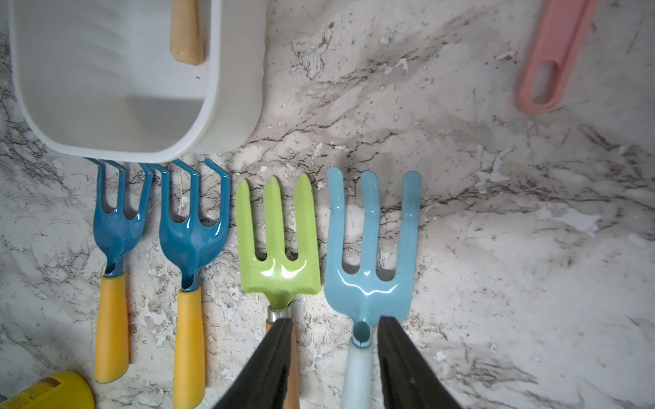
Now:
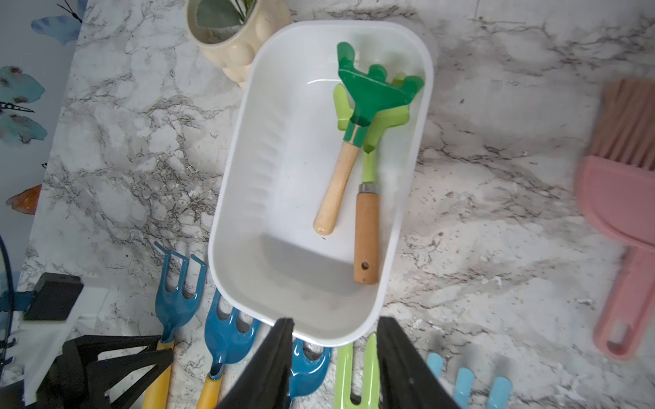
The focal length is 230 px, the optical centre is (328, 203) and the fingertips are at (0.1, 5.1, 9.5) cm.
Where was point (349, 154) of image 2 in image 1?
out of view
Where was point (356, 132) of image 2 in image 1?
out of view
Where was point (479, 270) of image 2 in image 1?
[381, 57]
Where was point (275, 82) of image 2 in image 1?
out of view
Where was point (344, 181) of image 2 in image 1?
out of view
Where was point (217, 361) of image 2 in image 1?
[114, 259]
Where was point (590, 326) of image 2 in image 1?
[512, 85]
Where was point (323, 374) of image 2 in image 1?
[224, 238]
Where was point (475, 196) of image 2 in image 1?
out of view
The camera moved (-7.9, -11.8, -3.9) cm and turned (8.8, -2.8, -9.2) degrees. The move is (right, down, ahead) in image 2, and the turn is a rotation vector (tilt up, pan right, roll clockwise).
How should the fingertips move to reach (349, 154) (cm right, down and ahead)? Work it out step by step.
In image 1: out of view, so can't triangulate
Depth by eye ≈ 21.5 cm
Right of the camera ≈ 1.9 cm
Down from the camera ≈ -4.3 cm
From the fingertips = (right, down, depth) − fingertips = (1.9, -4.3, 21.5) − (0.1, 5.1, 9.5) = (1.8, -9.4, 12.0) cm
Between the fingers? no
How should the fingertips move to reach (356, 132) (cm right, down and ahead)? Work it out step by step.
In image 1: out of view, so can't triangulate
Depth by eye ≈ 20.9 cm
Right of the camera ≈ 2.5 cm
Down from the camera ≈ -6.0 cm
From the fingertips = (right, down, depth) − fingertips = (2.5, -6.0, 20.9) − (0.1, 5.1, 9.5) = (2.4, -11.1, 11.4) cm
Between the fingers? no
